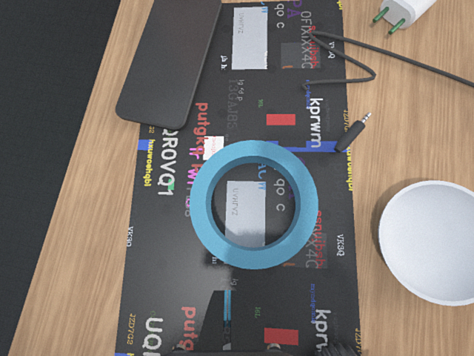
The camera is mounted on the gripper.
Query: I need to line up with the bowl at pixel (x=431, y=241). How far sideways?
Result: right: 16.7 centimetres
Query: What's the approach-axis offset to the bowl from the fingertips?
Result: 5.4 centimetres
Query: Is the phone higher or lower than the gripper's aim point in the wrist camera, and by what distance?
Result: up: 15.1 centimetres
